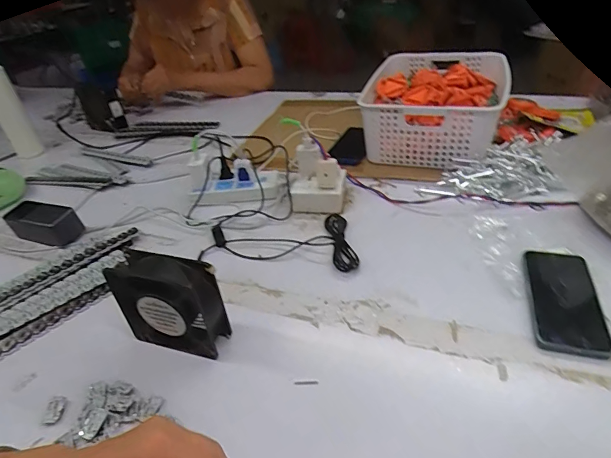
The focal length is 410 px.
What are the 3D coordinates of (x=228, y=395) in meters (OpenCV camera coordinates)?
(-0.080, 0.174, 0.424)

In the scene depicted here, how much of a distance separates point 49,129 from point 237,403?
1059mm

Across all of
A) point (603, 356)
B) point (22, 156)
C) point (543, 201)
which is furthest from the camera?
point (22, 156)

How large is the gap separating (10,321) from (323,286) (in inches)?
16.19

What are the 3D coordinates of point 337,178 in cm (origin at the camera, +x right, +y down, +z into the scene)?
(5.7, -9.0, 71.4)

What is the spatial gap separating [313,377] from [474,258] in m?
0.283

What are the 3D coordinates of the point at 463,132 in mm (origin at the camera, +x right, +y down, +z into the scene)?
(286, -175, 733)

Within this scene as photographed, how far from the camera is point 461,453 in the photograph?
1.158 ft

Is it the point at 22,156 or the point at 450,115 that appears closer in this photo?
the point at 450,115

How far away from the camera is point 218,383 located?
0.437m

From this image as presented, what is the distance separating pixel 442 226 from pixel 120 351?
1.588 feet

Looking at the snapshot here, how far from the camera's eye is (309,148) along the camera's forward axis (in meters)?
0.728

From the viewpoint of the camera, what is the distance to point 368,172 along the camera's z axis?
83.4cm

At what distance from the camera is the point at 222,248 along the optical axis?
0.642 metres

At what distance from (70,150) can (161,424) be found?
0.909 metres

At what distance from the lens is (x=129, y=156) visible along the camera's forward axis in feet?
3.089

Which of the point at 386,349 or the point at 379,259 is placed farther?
the point at 379,259

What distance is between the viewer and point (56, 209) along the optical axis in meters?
0.682

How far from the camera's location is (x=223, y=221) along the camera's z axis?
2.264 ft

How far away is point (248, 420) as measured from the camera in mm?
404

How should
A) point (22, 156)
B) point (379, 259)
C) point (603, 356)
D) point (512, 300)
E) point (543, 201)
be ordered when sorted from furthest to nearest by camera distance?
point (22, 156), point (543, 201), point (379, 259), point (512, 300), point (603, 356)

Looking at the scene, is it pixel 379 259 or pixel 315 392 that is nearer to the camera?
pixel 315 392

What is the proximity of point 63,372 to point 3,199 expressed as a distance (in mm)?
501
